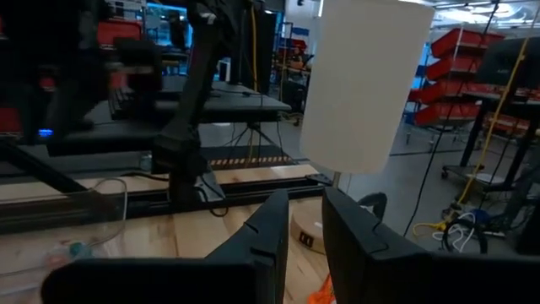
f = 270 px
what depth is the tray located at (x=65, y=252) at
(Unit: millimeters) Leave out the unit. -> 426
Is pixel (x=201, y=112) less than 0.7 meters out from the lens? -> Yes
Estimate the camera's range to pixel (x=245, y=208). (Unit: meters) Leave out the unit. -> 0.605
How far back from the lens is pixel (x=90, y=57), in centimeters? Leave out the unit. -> 24.7
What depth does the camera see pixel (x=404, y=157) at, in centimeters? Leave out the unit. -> 367.6
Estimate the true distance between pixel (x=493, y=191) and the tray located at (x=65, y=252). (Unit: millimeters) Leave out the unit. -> 3277
